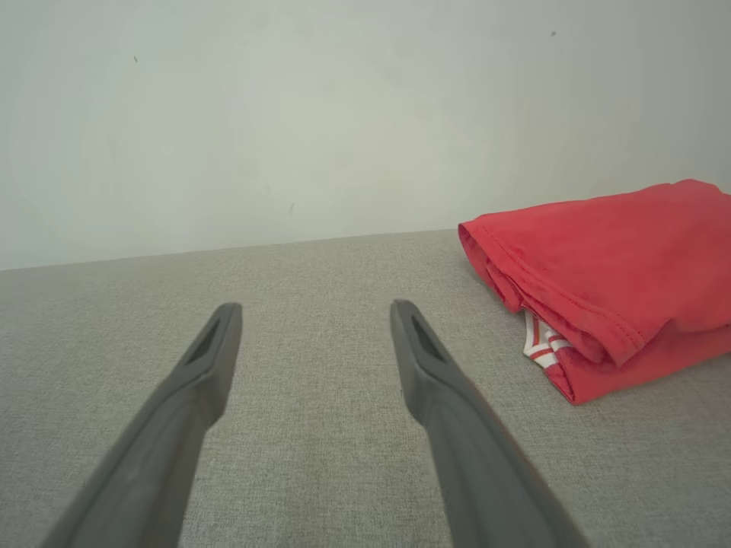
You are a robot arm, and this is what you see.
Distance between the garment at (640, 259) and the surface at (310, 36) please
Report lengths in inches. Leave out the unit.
19.2

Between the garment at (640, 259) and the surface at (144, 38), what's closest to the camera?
garment at (640, 259)

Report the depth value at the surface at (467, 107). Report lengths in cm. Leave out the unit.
57.1

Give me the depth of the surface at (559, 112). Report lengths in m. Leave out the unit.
0.575

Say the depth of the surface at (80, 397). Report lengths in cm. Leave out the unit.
23.1

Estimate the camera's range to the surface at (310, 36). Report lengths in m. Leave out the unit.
0.527

